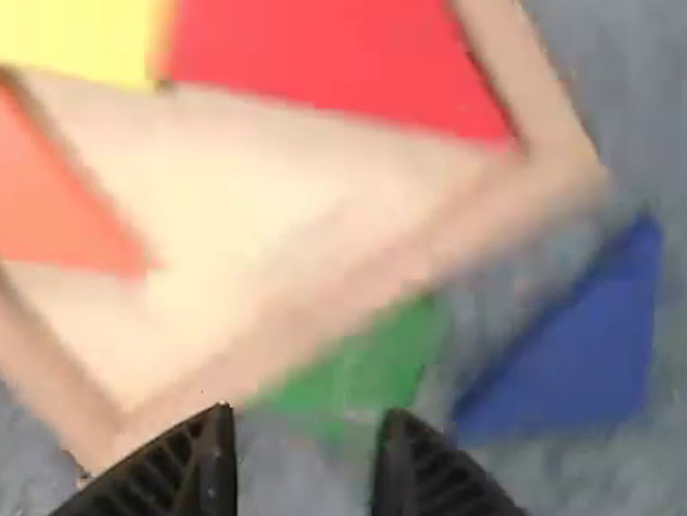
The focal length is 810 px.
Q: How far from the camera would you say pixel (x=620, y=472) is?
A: 21.4 cm
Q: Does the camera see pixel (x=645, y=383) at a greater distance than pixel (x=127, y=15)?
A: yep
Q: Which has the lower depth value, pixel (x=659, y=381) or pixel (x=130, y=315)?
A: pixel (x=130, y=315)
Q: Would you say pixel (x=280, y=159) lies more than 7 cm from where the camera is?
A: yep
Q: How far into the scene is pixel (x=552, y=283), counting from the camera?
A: 19.1 cm
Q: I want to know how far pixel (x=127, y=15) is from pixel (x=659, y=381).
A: 15.1 cm
